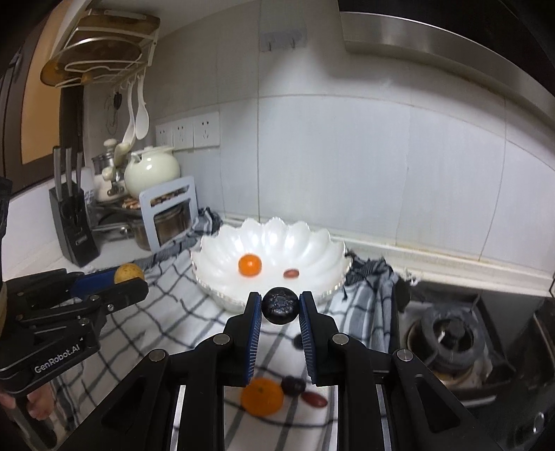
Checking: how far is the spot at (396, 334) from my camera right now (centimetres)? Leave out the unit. 21.9
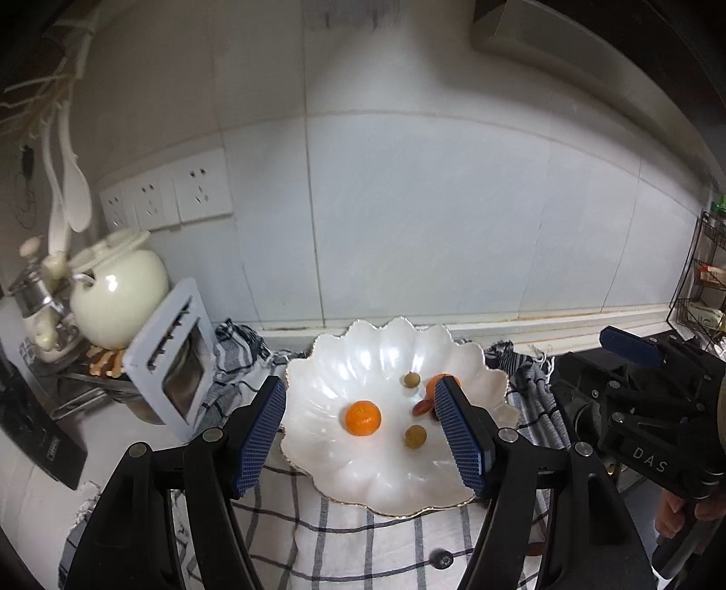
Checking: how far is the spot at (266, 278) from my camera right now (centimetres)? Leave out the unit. 38.9
